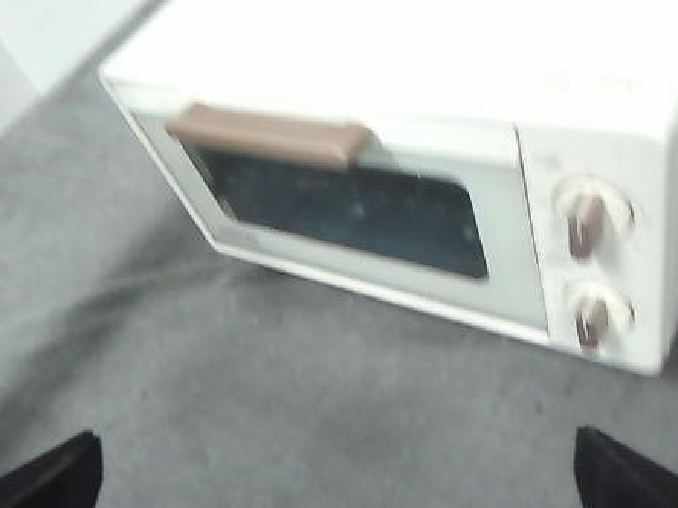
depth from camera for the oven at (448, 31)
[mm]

371 millimeters

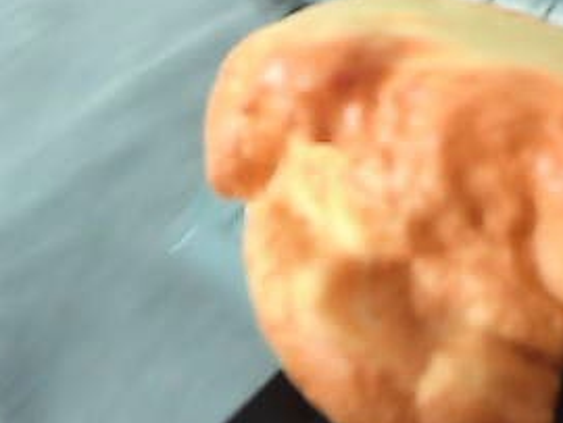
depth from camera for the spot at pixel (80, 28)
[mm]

630 millimeters

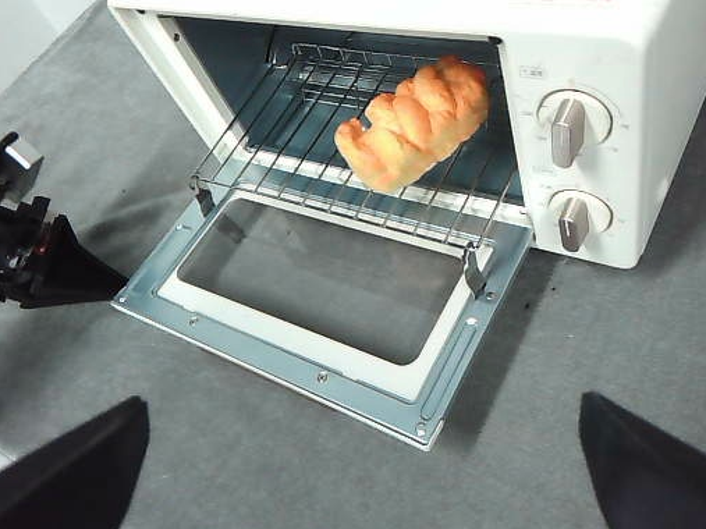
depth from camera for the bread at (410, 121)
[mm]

396 millimeters

